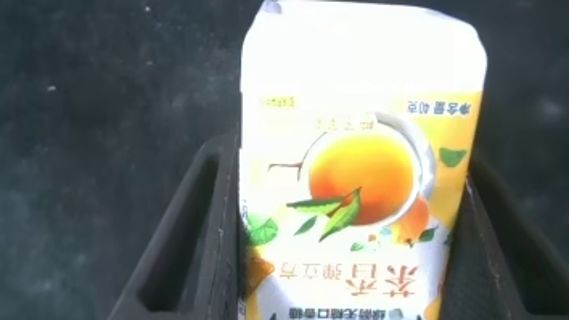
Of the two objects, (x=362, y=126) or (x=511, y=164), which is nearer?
(x=362, y=126)

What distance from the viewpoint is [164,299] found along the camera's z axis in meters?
0.08

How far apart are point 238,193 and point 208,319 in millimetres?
31

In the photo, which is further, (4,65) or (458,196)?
(4,65)

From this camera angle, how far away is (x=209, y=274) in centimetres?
8.1

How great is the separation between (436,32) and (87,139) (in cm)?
9.5

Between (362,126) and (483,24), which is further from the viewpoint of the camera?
(483,24)

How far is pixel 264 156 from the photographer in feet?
0.30

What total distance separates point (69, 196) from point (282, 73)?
0.289ft

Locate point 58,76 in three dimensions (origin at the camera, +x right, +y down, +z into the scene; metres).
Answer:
(-0.057, -0.021, 0.134)

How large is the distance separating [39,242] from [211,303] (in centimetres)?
9.6

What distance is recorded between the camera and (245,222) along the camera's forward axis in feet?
0.31

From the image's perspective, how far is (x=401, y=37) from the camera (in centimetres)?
8.8

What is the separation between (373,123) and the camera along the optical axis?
3.43 inches

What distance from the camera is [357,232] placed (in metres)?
0.10

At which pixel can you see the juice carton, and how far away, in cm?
[347,230], 9.4 cm

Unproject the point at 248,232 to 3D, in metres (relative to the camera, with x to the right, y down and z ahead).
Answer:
(-0.007, 0.013, 0.096)

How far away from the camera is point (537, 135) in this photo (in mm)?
133
